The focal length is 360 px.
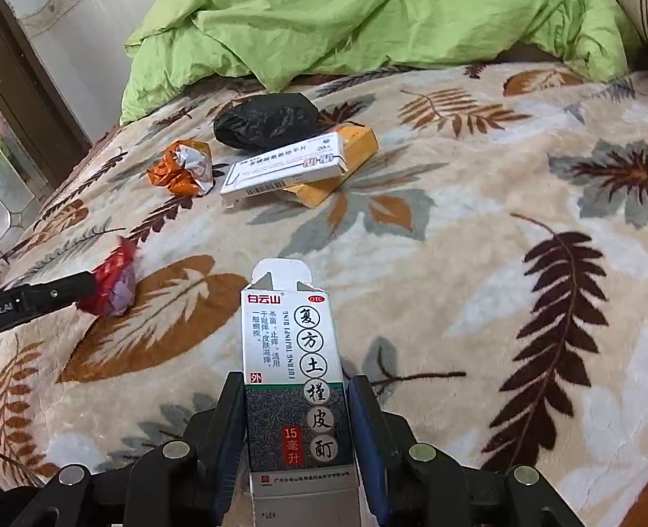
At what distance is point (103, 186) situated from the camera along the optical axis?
50.9 centimetres

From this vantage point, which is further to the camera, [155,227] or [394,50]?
[394,50]

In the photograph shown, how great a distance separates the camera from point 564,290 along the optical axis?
180 millimetres

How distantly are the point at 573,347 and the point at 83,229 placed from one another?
546mm

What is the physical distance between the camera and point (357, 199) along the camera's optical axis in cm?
30.0

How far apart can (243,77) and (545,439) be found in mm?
729

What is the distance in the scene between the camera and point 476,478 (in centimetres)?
6.8

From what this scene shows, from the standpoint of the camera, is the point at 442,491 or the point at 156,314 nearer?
the point at 442,491

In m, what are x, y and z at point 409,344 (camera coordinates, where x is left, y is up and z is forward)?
(-0.047, -0.044, 0.187)

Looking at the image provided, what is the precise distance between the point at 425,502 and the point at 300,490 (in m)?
0.046

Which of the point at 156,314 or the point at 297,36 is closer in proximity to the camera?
the point at 156,314

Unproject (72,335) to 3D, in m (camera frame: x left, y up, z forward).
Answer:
(0.229, -0.063, 0.261)

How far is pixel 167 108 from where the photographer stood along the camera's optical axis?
0.679m

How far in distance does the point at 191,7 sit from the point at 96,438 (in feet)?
2.252

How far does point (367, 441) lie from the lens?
0.272 ft

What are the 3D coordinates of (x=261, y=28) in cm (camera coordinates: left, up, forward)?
(9.6, 40.2, 50.4)

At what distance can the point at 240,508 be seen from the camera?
5.73 inches

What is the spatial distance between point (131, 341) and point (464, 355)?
231 mm

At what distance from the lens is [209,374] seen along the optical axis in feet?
0.668

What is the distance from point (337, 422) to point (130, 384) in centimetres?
17.6

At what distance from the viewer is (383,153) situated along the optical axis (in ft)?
1.118

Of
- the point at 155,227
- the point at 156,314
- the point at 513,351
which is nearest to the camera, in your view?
the point at 513,351

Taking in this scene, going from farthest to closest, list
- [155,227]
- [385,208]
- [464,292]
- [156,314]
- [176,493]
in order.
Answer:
[155,227] > [385,208] > [156,314] > [464,292] > [176,493]
